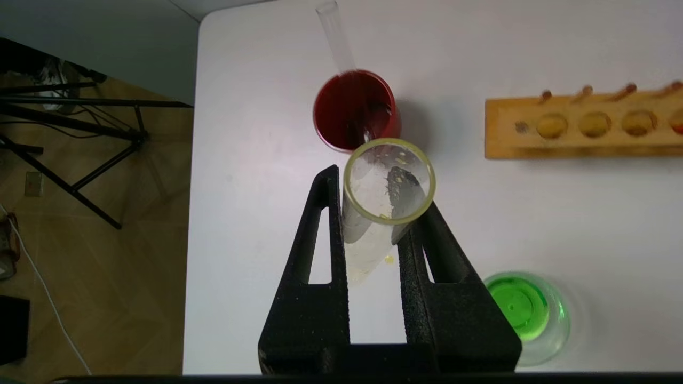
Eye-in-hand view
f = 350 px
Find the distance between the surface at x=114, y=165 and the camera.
Roughly 163cm

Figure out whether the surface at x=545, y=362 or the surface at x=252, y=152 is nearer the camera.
The surface at x=545, y=362

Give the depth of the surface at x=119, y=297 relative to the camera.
Roughly 157cm

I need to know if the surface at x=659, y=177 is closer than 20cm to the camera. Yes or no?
No

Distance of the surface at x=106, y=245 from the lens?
Roughly 161cm

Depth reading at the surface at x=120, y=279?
Roughly 157cm

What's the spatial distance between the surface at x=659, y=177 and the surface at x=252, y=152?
Roughly 45cm

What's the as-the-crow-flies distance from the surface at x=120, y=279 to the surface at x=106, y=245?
Roughly 18cm

